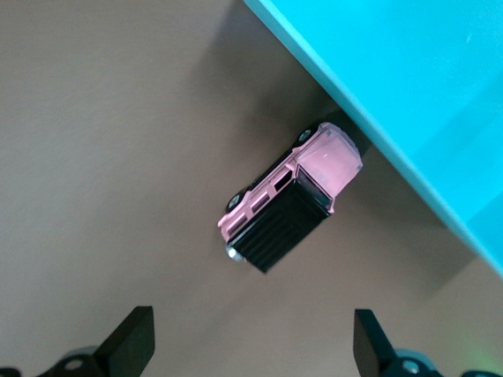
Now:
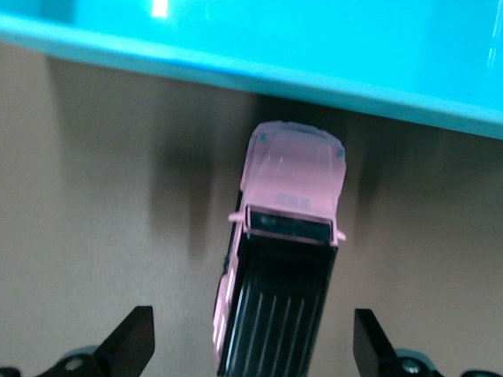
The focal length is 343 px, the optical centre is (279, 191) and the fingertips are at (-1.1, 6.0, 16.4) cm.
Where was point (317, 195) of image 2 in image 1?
[333, 181]
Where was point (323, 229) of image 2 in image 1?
[326, 200]
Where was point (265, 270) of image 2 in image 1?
[289, 204]
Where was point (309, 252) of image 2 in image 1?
[316, 208]
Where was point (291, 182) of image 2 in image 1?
[326, 166]
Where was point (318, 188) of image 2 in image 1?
[336, 177]
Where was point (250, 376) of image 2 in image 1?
[243, 253]
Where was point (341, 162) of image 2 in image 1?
[355, 172]
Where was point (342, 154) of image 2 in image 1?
[359, 169]
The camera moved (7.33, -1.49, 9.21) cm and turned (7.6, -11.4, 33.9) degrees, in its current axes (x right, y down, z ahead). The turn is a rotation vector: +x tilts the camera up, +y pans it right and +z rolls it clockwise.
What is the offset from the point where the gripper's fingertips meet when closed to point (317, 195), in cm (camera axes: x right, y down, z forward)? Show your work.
Same point in image 1: (333, 181)
Lens distortion: small
Corrected for the turn = (333, 181) rotated by (-7.6, 11.4, -33.9) degrees = (400, 174)
Disparity in x = 400 - 317 = 83 px
Pixels from centre = 400 - 279 = 121 px
Depth = (focal length * move right - pixels from centre * move ahead) / disparity = (343 * 7.33 - 121 * 9.21) / 83 = (2514.19 - 1114.41) / 83 = 1399.78 / 83 = 16.9 cm
Right of the camera = (x - centre x) * depth / focal length = (317 - 279) * 16.9 / 343 = 1.9 cm
Down from the camera = (y - centre y) * depth / focal length = (195 - 191) * 16.9 / 343 = 0.2 cm
From the fingertips = (right, down, depth) - fingertips = (1.9, 0.2, 16.9) - (-1.1, 6.0, 16.4) = (3.0, -5.8, 0.5) cm
Between the fingers? no
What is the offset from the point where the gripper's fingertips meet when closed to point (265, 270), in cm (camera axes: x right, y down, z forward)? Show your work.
Same point in image 1: (289, 204)
Lens distortion: small
Corrected for the turn = (289, 204) rotated by (-7.6, 11.4, -33.9) degrees = (375, 220)
Disparity in x = 375 - 265 = 110 px
Pixels from centre = 375 - 279 = 96 px
Depth = (focal length * move right - pixels from centre * move ahead) / disparity = (343 * 7.33 - 96 * 9.21) / 110 = (2514.19 - 884.16) / 110 = 1630.03 / 110 = 14.8 cm
Right of the camera = (x - centre x) * depth / focal length = (265 - 279) * 14.8 / 343 = -0.6 cm
Down from the camera = (y - centre y) * depth / focal length = (270 - 191) * 14.8 / 343 = 3.4 cm
From the fingertips = (right, down, depth) - fingertips = (-0.6, 3.4, 14.8) - (-1.1, 6.0, 16.4) = (0.5, -2.6, -1.6) cm
Between the fingers? no
